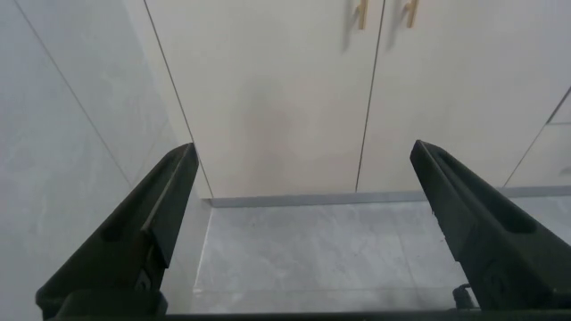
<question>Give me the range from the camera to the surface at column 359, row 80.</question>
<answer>54.3 centimeters.</answer>
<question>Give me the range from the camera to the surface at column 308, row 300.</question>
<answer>71.5 centimeters.</answer>
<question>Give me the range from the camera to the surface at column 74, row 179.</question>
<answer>34.0 centimeters.</answer>
